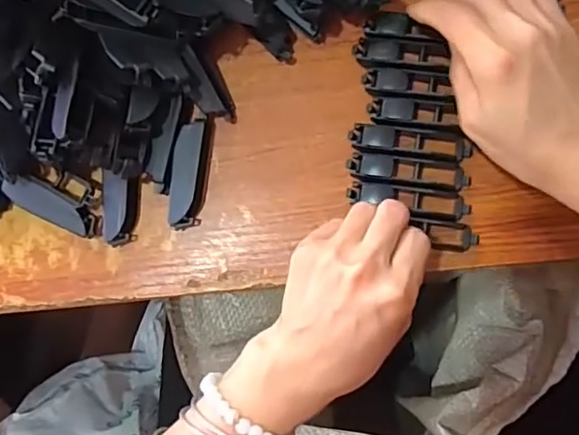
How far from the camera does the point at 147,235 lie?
372 mm

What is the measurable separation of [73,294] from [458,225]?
0.846 ft

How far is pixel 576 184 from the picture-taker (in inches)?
11.10

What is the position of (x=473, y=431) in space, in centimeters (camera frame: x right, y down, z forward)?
(14.7, 17.0, 44.4)

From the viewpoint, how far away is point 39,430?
604 millimetres

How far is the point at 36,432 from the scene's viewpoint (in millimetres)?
602

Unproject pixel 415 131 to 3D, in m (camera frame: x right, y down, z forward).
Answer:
(0.079, -0.054, 0.351)

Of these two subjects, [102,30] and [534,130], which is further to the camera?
[102,30]

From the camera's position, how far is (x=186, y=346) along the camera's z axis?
1.511 ft

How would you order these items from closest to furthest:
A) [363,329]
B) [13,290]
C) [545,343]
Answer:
1. [363,329]
2. [13,290]
3. [545,343]

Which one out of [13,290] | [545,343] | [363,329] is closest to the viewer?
[363,329]

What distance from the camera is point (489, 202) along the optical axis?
0.355m

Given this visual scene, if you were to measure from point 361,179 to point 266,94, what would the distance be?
0.088m

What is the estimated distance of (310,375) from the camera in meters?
0.292

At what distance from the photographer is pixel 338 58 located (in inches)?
14.69

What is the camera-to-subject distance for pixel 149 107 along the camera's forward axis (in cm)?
34.4

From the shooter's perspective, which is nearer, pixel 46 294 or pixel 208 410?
pixel 208 410

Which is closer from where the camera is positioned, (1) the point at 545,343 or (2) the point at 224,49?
(2) the point at 224,49

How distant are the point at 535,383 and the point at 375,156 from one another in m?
0.235

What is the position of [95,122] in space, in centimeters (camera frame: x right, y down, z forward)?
(-11.7, -5.8, 33.7)

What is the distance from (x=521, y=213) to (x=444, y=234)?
0.049m

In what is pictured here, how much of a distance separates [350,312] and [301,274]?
34mm
